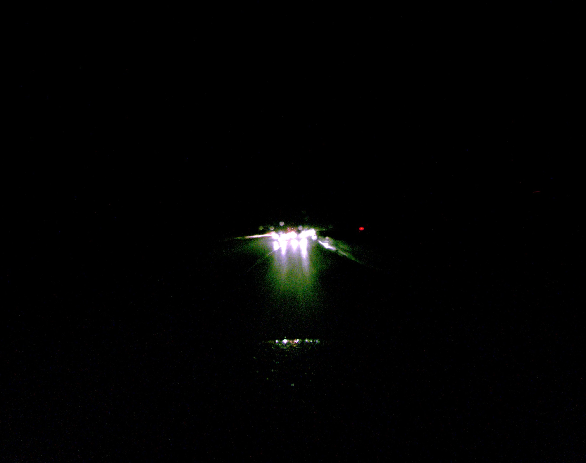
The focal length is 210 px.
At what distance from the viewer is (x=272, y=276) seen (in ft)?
25.5

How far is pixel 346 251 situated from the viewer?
13.1 metres

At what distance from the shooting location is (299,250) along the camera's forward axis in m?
17.6

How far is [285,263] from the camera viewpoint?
1103cm

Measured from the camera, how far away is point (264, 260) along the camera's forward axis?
12175 mm

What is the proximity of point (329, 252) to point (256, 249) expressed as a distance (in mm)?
8226

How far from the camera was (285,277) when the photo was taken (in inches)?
296

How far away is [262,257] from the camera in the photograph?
1341 cm

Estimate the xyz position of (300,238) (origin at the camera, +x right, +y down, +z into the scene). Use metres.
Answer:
(1.29, 1.02, 43.56)

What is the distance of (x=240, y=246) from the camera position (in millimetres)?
25052

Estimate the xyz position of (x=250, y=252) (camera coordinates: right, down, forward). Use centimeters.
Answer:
(-368, 155, 1741)

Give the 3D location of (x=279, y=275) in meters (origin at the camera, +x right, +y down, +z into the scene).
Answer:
(-0.58, 1.61, 8.04)

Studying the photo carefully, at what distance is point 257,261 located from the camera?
11854 mm

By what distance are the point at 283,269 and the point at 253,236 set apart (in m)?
46.3
